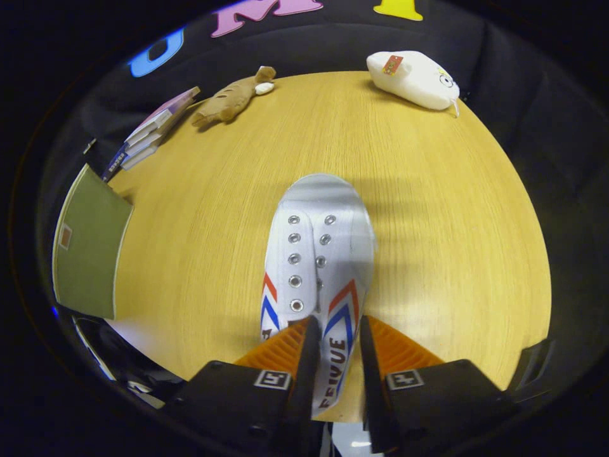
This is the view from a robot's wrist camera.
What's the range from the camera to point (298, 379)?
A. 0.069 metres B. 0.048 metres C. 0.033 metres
A.
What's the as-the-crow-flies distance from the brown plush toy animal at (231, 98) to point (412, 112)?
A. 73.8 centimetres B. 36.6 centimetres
B.
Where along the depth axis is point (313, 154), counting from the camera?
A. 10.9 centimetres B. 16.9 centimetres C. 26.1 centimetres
C.
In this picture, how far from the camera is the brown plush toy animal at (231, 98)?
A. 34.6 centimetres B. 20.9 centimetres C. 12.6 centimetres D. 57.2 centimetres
A.
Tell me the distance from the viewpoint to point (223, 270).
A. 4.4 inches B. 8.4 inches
B.
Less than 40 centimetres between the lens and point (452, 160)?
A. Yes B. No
A.
